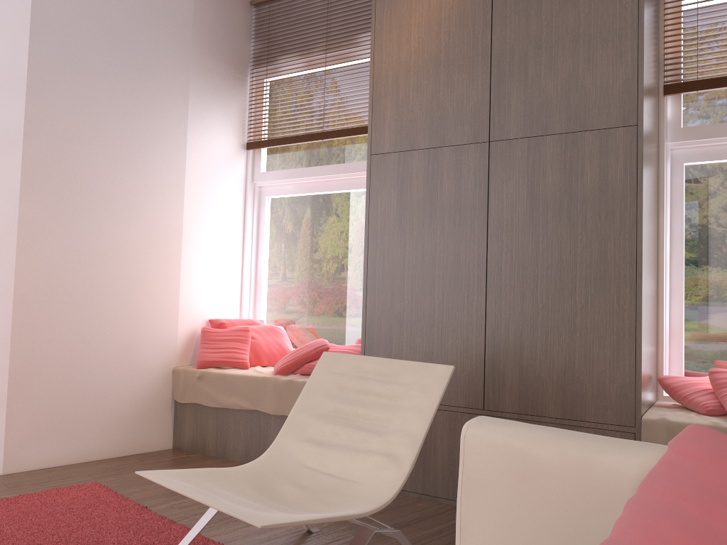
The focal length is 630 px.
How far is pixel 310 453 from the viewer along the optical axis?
2.42 meters

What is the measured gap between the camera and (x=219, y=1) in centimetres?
448

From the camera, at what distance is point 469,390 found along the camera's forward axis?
3092 millimetres

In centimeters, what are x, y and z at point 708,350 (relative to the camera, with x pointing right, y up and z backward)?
(176, -40, -321)

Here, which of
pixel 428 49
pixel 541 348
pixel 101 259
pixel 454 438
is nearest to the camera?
pixel 541 348

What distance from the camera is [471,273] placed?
3.13 m

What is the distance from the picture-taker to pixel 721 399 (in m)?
2.73

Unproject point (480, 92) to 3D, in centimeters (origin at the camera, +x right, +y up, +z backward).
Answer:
(59, 90, -316)

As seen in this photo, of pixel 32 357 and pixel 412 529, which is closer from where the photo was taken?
pixel 412 529

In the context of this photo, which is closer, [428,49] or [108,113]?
[428,49]

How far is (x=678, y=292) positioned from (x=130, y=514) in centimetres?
288

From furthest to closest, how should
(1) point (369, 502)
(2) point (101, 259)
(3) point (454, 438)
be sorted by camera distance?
(2) point (101, 259)
(3) point (454, 438)
(1) point (369, 502)

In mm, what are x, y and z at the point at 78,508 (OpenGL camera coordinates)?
(-1284, -1063, -2835)

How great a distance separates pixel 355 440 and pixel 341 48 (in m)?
2.95

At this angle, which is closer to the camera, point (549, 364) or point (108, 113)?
point (549, 364)

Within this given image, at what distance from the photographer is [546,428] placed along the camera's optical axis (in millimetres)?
1123

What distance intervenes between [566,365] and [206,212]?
104 inches

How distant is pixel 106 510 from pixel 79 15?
2780 millimetres

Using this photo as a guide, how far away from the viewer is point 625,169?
2.79m

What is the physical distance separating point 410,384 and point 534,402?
0.87 metres

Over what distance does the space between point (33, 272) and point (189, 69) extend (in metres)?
1.69

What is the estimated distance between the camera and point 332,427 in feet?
8.05

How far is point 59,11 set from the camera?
3.63 m
